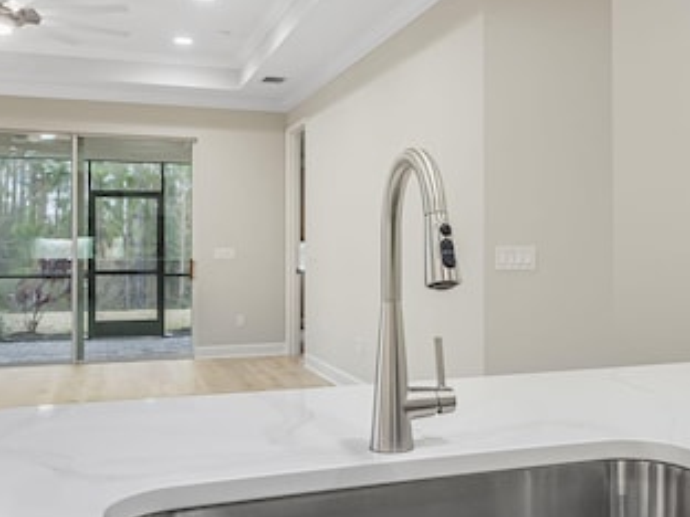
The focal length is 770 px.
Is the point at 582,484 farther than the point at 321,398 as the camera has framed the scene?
No

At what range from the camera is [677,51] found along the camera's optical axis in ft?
11.9

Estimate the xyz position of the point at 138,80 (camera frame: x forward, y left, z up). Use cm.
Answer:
(730, 185, 162)

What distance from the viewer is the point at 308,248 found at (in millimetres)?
7117

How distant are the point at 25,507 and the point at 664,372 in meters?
1.26

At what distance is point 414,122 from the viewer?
4.69m

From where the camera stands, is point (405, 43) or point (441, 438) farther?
point (405, 43)

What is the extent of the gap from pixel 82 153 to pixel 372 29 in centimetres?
364

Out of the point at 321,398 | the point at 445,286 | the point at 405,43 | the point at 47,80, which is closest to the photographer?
the point at 445,286

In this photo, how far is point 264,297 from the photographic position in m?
8.04

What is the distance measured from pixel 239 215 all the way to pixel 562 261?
481cm

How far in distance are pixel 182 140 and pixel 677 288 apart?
5520 mm

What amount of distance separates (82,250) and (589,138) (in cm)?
545

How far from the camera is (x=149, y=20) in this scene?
19.5 feet

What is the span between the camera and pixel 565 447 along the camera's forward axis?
106 cm

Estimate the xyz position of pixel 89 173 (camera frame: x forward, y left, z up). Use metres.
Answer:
(7.69, 2.39, 0.81)

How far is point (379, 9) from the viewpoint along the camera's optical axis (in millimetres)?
4851

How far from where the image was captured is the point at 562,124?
3.67 meters

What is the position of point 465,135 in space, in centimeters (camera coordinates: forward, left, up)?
(404, -65, 65)

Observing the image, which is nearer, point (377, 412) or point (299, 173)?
point (377, 412)

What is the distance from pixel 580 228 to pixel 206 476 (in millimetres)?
2985

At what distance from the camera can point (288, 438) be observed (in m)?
1.14

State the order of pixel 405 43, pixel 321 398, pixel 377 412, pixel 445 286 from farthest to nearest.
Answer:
pixel 405 43 > pixel 321 398 > pixel 377 412 > pixel 445 286
